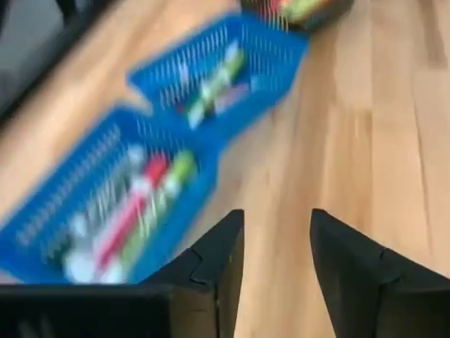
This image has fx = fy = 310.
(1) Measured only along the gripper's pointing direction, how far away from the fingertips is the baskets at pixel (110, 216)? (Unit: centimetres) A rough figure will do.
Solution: About 13 centimetres.
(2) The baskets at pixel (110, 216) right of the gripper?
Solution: Nope.
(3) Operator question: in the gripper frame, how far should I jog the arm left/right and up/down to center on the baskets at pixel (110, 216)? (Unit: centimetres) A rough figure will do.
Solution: Left: 13 centimetres, down: 7 centimetres.
